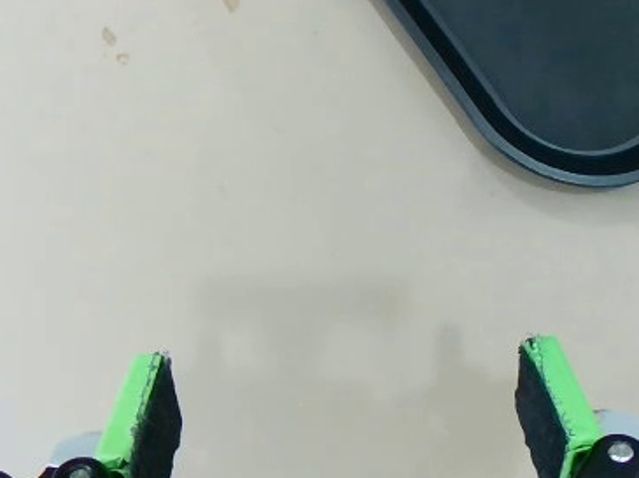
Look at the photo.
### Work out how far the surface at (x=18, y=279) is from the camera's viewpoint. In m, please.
0.275 m.

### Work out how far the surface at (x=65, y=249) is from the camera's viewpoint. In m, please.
0.270 m.

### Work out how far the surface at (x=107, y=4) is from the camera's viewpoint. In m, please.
0.271 m.

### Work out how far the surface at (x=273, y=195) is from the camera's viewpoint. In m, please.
0.255 m.

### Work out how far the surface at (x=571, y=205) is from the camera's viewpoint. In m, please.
0.236 m.

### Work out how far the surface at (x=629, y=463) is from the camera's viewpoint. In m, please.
0.092 m.

